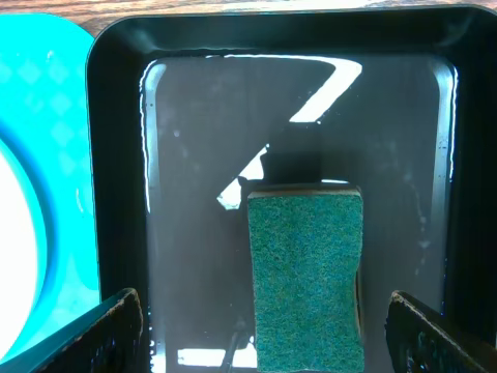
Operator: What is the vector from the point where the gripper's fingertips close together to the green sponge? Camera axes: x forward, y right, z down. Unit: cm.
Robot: (6.5, 2.1, -1.7)
